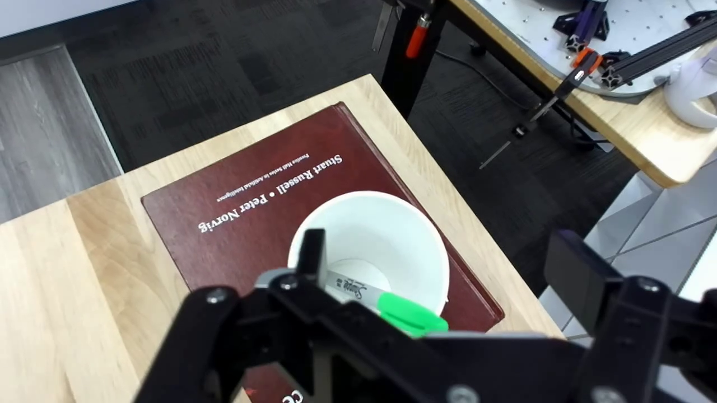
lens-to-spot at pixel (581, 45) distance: 0.6 m
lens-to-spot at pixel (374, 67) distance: 1.6 m
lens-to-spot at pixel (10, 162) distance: 1.2 m
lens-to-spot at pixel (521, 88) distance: 1.6 m
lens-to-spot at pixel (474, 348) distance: 0.1 m
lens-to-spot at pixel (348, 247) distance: 0.3 m
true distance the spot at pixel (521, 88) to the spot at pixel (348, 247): 1.5 m
